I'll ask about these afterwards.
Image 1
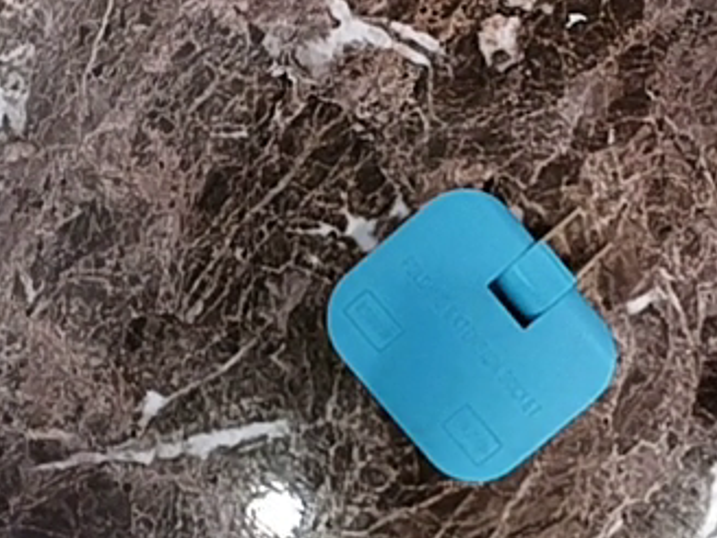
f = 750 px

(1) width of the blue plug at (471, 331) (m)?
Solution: ~0.058 metres.
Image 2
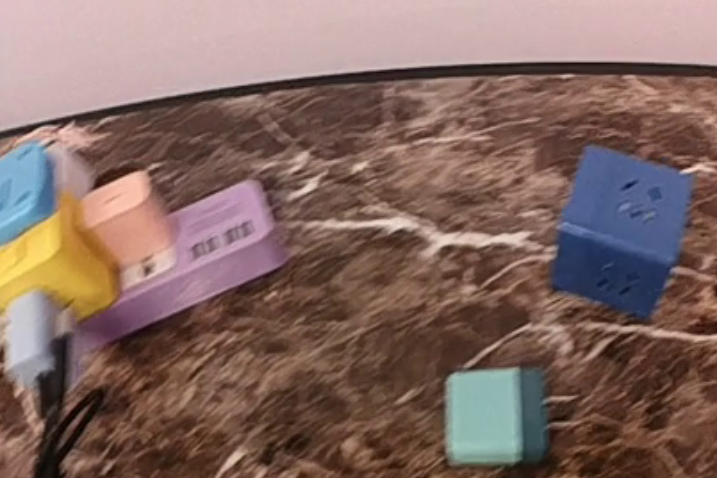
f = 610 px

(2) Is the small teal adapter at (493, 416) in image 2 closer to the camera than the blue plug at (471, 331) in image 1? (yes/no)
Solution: No.
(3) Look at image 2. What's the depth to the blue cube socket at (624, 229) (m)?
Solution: ~0.266 metres.
